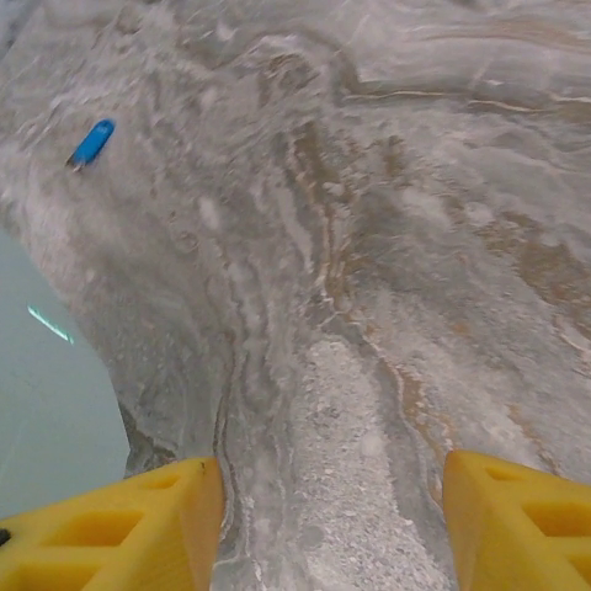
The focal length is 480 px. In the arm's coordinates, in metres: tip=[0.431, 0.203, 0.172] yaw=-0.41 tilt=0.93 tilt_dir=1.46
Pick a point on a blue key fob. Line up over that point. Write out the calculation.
Blue key fob: pixel (91, 147)
Spot straight below the gripper: (455, 496)
Offset right in the picture ≈ -0.278 m
Offset up in the picture ≈ 0.294 m
Picture right, in the arm's axes = (cos(yaw), sin(yaw)) = (cos(-0.41), sin(-0.41)) = (0.917, -0.399)
Picture up, in the arm's axes = (-sin(yaw), cos(yaw)) = (0.399, 0.917)
Move = offset right × picture right + offset up × picture up = -0.278 × (0.917, -0.399) + 0.294 × (0.399, 0.917) = (-0.138, 0.381) m
Target = tip + move = (0.431, 0.203) + (-0.138, 0.381) = (0.293, 0.584) m
Distance to move = √((-0.138)² + 0.381²) = 0.405 m
Lined up before the move (within 0.02 m)? 0.405 ≥ 0.02, so no
